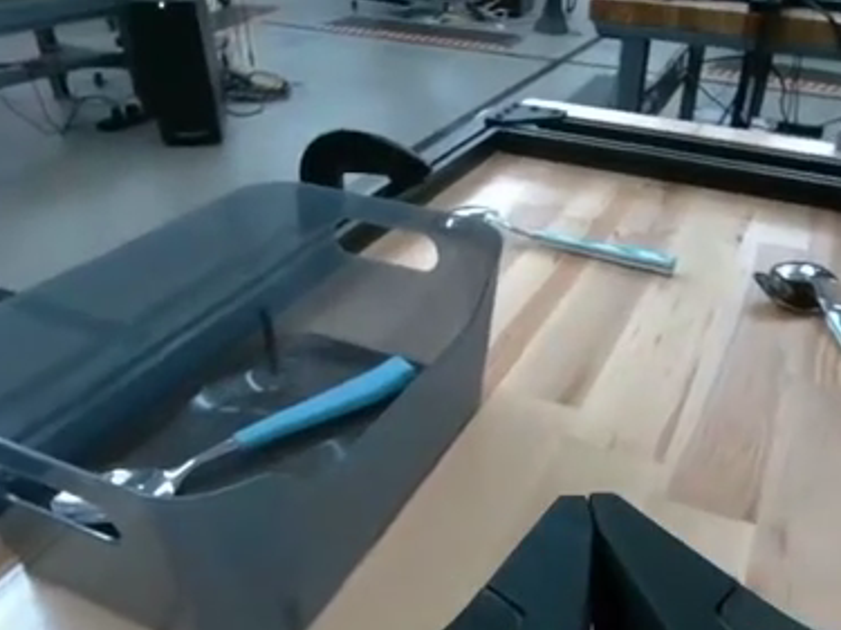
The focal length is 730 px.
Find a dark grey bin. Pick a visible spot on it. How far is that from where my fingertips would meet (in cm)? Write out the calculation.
Where the fingertips would meet: at (594, 530), depth ≈ 11.0 cm
Dark grey bin: at (209, 420), depth ≈ 32.9 cm
Forward = object depth - fingertip depth = 32.9 - 11.0 = 21.9 cm
Right of the fingertips ≈ -15.5 cm
Down from the fingertips ≈ -1.1 cm
Straight-line distance = √(forward² + right² + down²) = √(21.9² + (-15.5)² + (-1.1)²) = 26.9 cm
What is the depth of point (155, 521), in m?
0.19
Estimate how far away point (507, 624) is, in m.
0.07
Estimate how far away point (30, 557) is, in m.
0.25
